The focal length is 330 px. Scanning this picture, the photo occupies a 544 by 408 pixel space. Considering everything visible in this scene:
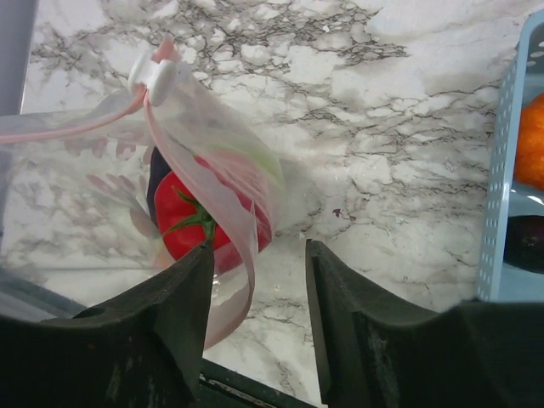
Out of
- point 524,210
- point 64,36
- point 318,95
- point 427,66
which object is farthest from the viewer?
point 64,36

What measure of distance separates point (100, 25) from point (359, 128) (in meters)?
0.394

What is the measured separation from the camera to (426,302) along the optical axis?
0.319 m

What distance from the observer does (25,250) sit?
51.2cm

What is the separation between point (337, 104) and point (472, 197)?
16.0cm

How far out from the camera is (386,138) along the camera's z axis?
33.3 centimetres

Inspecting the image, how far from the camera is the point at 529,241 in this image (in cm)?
25.1

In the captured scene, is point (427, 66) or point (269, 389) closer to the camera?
point (427, 66)

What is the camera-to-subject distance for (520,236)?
0.843 feet

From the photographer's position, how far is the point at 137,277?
0.437 meters

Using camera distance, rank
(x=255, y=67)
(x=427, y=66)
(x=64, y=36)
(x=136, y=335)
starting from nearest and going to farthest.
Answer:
1. (x=136, y=335)
2. (x=427, y=66)
3. (x=255, y=67)
4. (x=64, y=36)

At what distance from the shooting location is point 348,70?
0.346m

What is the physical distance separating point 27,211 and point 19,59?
10.08 inches

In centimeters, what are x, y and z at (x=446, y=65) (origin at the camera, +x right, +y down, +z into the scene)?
(16.4, -13.4, 31.5)

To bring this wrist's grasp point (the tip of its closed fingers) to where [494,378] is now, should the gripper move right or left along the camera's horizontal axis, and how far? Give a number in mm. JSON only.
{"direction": "right", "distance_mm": 26}

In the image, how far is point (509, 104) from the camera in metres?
0.253

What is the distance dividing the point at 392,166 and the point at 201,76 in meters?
0.250

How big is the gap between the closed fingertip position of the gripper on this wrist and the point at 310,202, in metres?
0.216

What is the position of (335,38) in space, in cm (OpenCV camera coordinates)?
(6.4, -17.8, 35.1)

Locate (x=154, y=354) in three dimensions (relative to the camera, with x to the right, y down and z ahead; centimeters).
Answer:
(-2.8, 3.5, 7.7)

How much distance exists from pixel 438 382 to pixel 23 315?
64.0 centimetres

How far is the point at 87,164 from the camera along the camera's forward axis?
1.534 ft

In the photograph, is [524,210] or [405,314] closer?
[405,314]

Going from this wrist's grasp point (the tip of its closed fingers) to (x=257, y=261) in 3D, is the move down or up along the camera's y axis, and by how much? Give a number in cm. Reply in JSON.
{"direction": "down", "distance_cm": 4.3}

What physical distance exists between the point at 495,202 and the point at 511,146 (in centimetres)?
5.5

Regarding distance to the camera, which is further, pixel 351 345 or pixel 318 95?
pixel 318 95

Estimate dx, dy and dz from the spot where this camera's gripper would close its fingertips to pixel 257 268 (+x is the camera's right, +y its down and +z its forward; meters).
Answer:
(-0.013, 0.051, 0.230)
